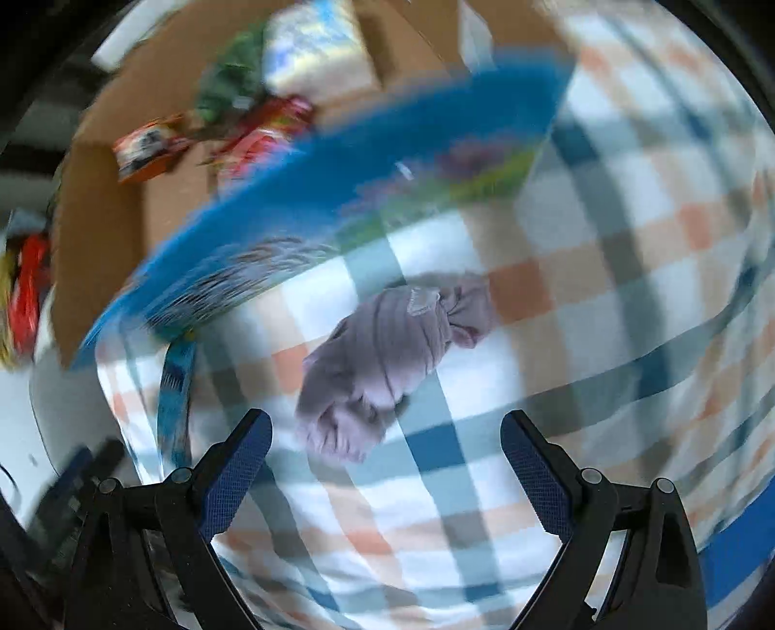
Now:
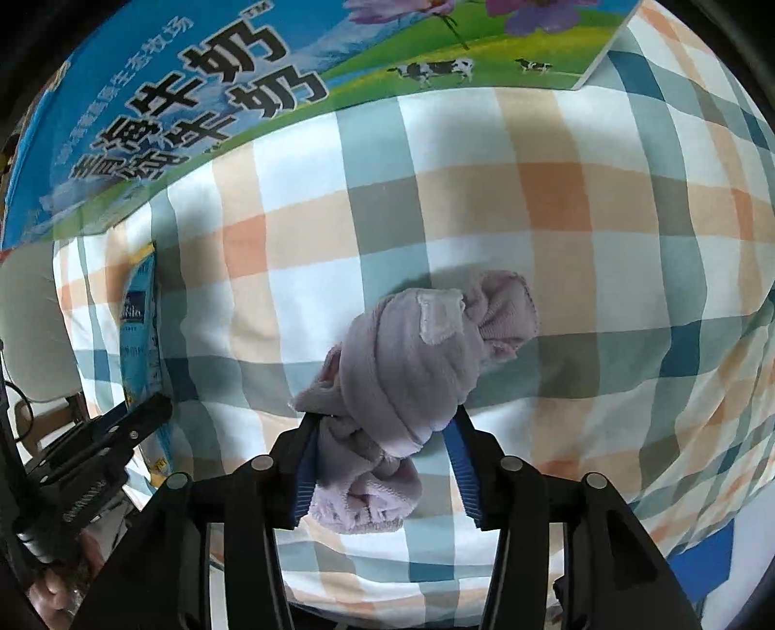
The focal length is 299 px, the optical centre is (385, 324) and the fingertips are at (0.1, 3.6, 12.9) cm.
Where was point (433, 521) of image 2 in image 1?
[476, 548]
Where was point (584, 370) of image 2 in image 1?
[568, 412]
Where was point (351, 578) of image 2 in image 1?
[418, 610]
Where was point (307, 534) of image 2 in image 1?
[372, 576]
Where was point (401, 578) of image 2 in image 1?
[461, 599]
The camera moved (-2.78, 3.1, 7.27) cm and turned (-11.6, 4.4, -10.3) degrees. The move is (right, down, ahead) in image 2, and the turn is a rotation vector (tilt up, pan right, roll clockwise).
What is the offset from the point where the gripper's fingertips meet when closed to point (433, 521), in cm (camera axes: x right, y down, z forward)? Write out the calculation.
Match in image 1: (476, 548)
Lens distortion: too large to triangulate
Depth by eye ≈ 14.2 cm
Right of the camera ≈ 2.7 cm
Down from the camera ≈ 11.2 cm
Offset = (right, down, depth) - fingertips = (2.7, 11.2, 14.2) - (0.1, 3.6, 12.9) = (2.6, 7.6, 1.3) cm
Between the fingers? no
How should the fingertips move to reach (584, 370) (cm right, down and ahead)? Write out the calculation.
Match in image 1: (568, 412)
Lens distortion: too large to triangulate
Depth by eye ≈ 11.0 cm
Right of the camera ≈ 8.9 cm
Down from the camera ≈ 2.0 cm
Offset = (right, down, depth) - fingertips = (8.9, 2.0, 11.0) - (0.1, 3.6, 12.9) = (8.8, -1.6, -1.9) cm
Between the fingers? no
